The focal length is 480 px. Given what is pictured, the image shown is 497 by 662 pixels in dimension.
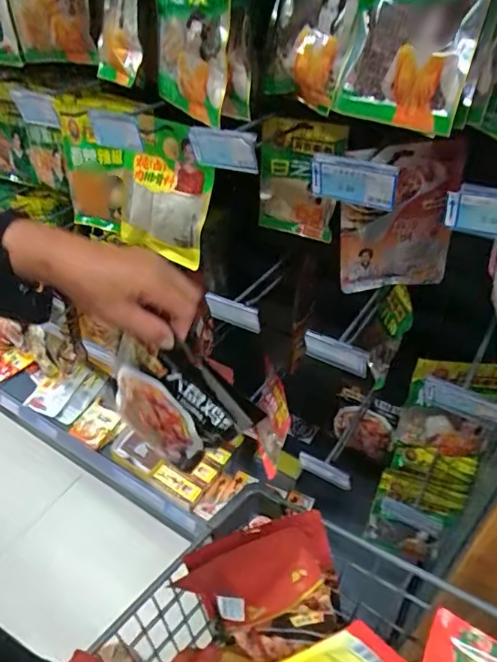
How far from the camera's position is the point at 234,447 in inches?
47.09

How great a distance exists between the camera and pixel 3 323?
48.70 inches

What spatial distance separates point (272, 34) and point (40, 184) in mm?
603

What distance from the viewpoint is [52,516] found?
138.1 centimetres

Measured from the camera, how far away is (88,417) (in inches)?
50.45

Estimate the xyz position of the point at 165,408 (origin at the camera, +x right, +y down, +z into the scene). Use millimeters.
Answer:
(-89, 83, 509)

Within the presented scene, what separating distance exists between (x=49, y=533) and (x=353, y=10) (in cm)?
144.0

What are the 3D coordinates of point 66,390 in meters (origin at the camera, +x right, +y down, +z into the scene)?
(-0.528, 0.174, 1.365)

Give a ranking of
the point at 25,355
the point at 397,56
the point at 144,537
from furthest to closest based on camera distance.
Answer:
1. the point at 25,355
2. the point at 144,537
3. the point at 397,56

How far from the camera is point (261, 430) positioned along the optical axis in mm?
977

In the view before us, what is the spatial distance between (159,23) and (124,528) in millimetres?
1220

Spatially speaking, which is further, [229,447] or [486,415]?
[229,447]

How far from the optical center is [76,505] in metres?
1.382

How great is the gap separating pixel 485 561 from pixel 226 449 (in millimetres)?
700

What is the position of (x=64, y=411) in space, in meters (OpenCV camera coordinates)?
(-0.521, 0.228, 1.338)

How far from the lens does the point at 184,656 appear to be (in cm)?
57.4

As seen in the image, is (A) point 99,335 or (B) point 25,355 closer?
(A) point 99,335

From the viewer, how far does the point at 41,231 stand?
0.402m

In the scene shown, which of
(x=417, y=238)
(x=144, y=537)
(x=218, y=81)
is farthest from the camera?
(x=144, y=537)

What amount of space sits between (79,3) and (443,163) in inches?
21.85

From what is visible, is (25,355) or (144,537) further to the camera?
(25,355)

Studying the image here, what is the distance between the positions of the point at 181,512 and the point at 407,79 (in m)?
0.985

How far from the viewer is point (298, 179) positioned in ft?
2.333
